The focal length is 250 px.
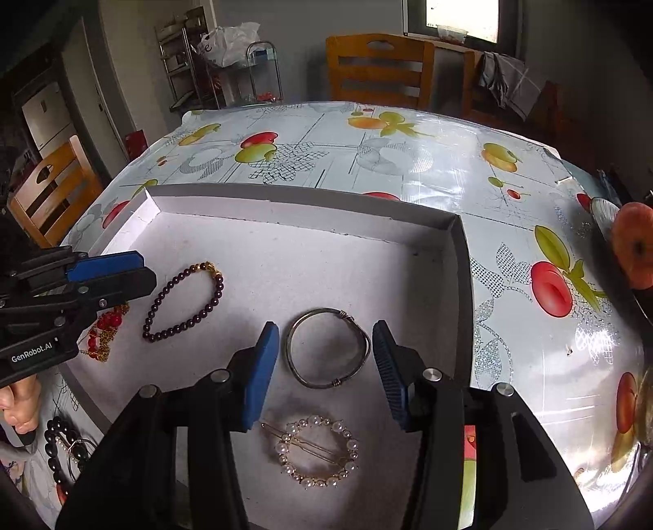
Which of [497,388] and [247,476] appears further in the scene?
[247,476]

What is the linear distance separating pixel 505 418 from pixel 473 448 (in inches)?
2.85

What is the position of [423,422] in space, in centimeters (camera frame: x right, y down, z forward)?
(3.2, 4.9, 6.5)

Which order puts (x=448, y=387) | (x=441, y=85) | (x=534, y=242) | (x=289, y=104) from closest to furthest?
(x=448, y=387)
(x=534, y=242)
(x=289, y=104)
(x=441, y=85)

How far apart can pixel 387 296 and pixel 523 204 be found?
205 mm

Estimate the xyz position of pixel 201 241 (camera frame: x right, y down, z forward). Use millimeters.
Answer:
(-104, -22, 198)

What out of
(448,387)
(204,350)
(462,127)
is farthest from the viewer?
(462,127)

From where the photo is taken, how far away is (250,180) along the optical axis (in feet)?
0.826

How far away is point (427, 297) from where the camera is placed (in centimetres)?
14.8

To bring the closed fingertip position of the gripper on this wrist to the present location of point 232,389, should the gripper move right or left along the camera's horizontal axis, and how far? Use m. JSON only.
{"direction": "left", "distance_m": 0.033}

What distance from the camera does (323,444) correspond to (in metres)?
0.102

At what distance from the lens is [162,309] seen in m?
0.160

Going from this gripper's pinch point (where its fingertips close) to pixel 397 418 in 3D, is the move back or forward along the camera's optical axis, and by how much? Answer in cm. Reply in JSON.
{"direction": "back", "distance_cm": 5.7}

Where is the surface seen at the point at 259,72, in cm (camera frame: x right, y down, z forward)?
(-29.4, -89.9, 87.1)

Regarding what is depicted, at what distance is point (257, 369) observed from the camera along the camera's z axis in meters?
0.086

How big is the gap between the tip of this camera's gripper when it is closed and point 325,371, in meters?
0.020

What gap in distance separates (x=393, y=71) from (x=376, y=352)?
1.037 m

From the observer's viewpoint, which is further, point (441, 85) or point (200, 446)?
point (441, 85)

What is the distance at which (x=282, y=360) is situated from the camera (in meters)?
0.135

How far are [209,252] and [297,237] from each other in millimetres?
74

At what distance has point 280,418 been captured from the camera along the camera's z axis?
11.4 cm

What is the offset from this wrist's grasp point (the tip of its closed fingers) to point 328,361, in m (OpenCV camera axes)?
(0.002, 0.015, 0.003)

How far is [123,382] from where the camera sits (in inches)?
4.88

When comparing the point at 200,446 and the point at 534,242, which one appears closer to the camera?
the point at 200,446

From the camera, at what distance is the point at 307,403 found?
0.119 metres

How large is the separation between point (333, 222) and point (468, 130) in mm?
320

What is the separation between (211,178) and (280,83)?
101.8cm
